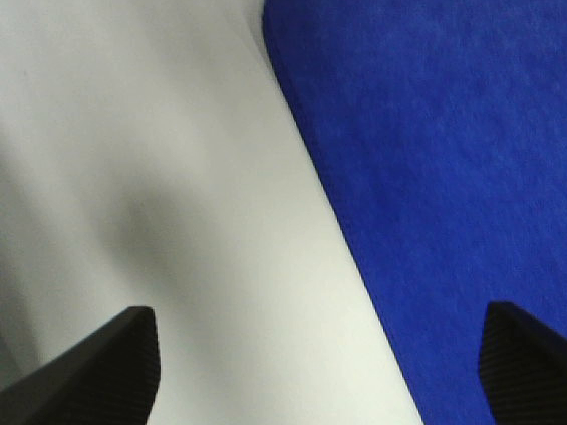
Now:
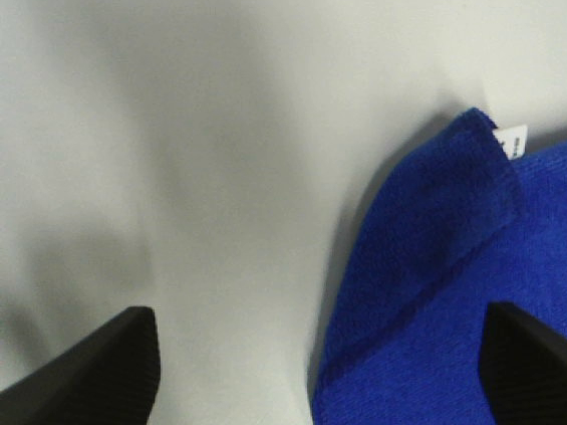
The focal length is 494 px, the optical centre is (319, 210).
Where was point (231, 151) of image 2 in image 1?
out of view
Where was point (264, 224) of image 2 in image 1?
out of view
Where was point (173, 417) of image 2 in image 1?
[161, 48]
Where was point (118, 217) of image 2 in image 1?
out of view
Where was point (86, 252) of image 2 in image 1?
out of view
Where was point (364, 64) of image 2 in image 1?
out of view
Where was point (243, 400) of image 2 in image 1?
[213, 40]
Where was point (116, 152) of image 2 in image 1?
out of view
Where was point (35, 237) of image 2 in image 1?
out of view
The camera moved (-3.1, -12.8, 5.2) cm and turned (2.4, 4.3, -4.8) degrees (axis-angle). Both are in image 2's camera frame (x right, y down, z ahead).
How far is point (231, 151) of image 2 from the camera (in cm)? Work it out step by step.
In image 1: out of view, so can't triangulate
Depth by eye ≈ 15.1 cm
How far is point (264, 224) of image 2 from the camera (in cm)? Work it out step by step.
In image 1: out of view, so can't triangulate
Depth by eye ≈ 15.6 cm
